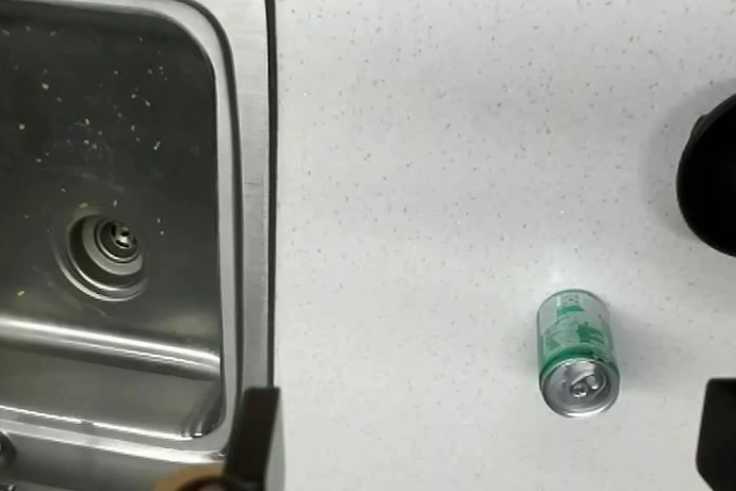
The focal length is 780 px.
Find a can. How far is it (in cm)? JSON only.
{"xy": [577, 363], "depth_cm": 55.6}
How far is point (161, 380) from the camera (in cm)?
87.4
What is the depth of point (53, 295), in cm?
90.1
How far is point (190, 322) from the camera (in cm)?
87.3
